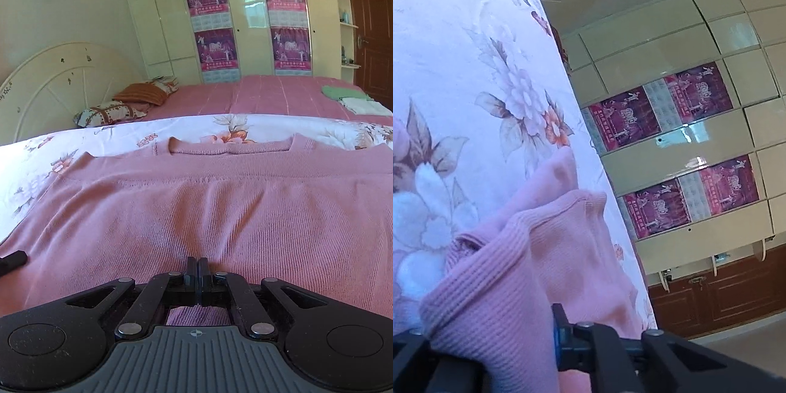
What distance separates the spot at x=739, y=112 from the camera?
7.2 ft.

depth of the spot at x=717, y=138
7.5 ft.

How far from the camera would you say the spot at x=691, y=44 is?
7.0 ft.

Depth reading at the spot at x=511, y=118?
0.7 ft.

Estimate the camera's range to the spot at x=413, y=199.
0.4 ft.

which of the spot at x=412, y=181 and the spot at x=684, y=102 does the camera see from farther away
The spot at x=684, y=102.

